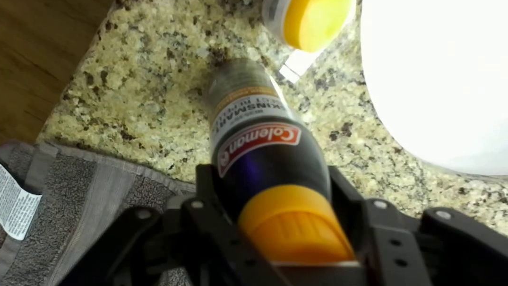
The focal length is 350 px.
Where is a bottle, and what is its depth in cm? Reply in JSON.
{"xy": [265, 151], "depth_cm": 13.9}
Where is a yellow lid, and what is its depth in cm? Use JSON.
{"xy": [322, 0], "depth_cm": 15.5}
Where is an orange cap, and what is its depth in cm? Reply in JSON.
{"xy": [288, 221], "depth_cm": 11.0}
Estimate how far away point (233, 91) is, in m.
0.193
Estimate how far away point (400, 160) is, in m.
0.304
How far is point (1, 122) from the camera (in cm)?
126.4
